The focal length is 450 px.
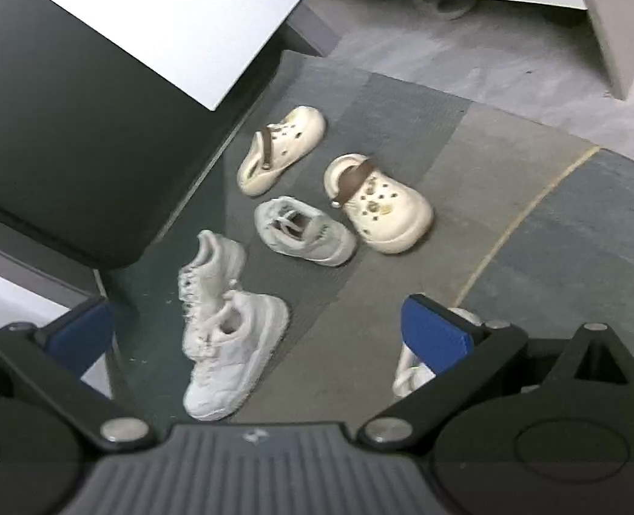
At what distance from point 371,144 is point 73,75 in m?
0.783

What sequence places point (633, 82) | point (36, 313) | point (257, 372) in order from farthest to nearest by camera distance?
point (36, 313) > point (257, 372) > point (633, 82)

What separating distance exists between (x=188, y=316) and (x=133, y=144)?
21.70 inches

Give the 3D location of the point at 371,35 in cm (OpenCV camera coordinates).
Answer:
(14.8, -54.3, 102.4)

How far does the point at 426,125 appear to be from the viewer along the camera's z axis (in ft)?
2.585

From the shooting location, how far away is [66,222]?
1.180 m

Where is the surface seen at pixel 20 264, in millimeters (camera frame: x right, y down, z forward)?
(-753, 39, 984)

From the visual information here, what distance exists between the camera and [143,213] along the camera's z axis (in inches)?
50.45

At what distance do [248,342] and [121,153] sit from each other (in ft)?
2.338

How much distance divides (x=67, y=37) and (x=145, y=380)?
2.967ft

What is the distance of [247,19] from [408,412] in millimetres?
1075

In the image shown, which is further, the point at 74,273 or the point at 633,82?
the point at 74,273

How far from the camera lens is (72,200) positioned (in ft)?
3.796

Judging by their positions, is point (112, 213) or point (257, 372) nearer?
point (257, 372)

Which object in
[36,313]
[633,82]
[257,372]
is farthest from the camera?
[36,313]

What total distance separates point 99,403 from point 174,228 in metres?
1.285

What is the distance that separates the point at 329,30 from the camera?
1075mm

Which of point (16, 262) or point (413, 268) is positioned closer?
point (413, 268)

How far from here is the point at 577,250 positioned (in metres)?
0.523

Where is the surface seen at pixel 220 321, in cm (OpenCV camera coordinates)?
(-17.3, 12.0, 81.2)

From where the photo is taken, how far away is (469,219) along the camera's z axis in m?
0.660

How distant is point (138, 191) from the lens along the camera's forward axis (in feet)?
4.062

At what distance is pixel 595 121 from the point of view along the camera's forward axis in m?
0.560
